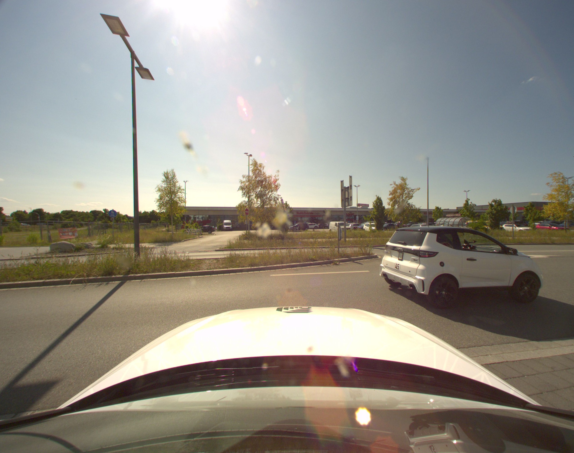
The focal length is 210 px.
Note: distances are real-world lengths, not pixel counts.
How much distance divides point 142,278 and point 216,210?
60.2m

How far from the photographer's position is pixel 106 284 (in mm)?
5482

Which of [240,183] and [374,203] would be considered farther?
[374,203]

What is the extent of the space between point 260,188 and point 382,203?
16395 millimetres

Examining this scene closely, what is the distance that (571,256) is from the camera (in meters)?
9.05

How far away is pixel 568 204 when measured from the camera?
2312 centimetres

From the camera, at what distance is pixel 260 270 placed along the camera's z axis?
6.69 m

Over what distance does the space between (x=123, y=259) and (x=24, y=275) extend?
2122 millimetres

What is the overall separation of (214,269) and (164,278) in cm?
133

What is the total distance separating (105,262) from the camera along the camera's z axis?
6.37 m

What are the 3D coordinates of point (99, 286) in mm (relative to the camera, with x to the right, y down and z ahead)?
(-4819, 1509, 5392)

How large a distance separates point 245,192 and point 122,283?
16407mm

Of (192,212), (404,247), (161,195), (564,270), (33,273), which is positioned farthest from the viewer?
(192,212)

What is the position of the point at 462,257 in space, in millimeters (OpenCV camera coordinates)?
(3184, 598, 3979)

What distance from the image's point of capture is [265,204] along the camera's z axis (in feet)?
66.7

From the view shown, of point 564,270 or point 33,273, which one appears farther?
point 564,270

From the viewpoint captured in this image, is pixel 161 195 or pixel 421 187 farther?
pixel 421 187

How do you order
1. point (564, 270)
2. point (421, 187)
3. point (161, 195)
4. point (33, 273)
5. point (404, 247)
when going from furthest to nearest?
point (421, 187)
point (161, 195)
point (564, 270)
point (33, 273)
point (404, 247)

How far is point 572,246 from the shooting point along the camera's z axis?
44.3 ft

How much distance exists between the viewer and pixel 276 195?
70.1 ft

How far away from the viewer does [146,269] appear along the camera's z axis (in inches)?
259

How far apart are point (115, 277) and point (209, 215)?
60.3m

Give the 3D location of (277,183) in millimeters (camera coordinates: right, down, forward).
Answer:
(-1456, -4342, 22871)
